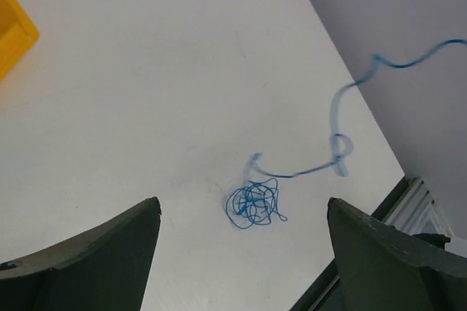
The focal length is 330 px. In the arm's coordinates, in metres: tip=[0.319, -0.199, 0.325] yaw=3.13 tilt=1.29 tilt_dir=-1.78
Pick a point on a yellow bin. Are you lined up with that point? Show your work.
Yellow bin: at (7, 33)
Spot straight below the gripper: (102, 253)
Error right in the picture ≈ -0.143 m
Error up in the picture ≈ 0.227 m
Picture right, in the arm's axes = (cos(yaw), sin(yaw)) = (cos(3.13), sin(3.13)) = (-1.000, 0.012)
Picture up, in the arm's axes = (-sin(yaw), cos(yaw)) = (-0.012, -1.000)
Move = error right × picture right + error up × picture up = -0.143 × (-1.000, 0.012) + 0.227 × (-0.012, -1.000) = (0.140, -0.229) m
Target = tip + move = (0.319, -0.199) + (0.140, -0.229) = (0.459, -0.428) m
Distance to move = √(0.140² + (-0.229)²) = 0.268 m
Lined up (within 0.02 m)? 0.268 ≥ 0.02, so no
